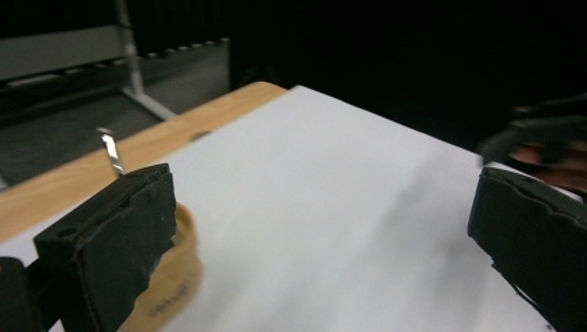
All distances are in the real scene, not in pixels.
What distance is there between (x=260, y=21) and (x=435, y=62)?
0.77 meters

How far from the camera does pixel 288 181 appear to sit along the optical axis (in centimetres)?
39.2

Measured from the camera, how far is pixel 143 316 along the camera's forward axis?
0.682ft

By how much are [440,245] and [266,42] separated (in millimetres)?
1319

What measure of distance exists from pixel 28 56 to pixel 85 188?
4.477 ft

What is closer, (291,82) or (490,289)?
(490,289)

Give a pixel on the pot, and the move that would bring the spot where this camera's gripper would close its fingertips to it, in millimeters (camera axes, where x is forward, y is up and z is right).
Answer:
(176,281), offset (103, -76, -94)

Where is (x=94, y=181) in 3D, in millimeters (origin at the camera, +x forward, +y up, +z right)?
(365, -19, -243)

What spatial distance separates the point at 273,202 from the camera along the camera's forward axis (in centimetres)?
35.9

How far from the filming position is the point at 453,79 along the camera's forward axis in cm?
107.8

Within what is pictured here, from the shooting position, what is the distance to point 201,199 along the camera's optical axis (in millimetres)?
349

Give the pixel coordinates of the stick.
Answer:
[108,150]

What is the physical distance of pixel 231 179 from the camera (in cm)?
38.2

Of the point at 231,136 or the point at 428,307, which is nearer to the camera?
the point at 428,307

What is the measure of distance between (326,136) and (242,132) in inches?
5.23

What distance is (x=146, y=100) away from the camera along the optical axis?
5.348 feet

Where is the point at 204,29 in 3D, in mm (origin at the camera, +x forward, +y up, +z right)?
(2360, 1079, -705)

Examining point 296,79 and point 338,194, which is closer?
point 338,194

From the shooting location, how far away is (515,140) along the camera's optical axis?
26.1 centimetres
